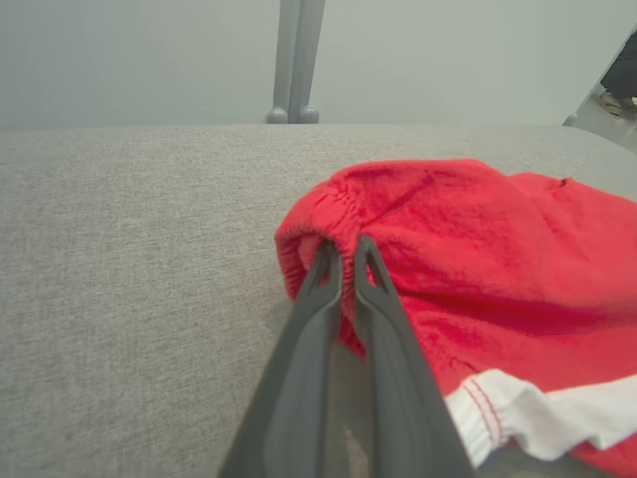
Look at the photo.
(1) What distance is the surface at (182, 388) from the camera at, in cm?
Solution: 12.2 cm
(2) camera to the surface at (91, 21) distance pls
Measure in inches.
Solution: 15.9 in
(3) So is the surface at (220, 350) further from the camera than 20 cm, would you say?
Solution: no
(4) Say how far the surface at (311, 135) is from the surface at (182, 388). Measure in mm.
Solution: 230 mm
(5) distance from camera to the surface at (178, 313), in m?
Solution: 0.142 m
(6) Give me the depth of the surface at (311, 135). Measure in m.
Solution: 0.291 m
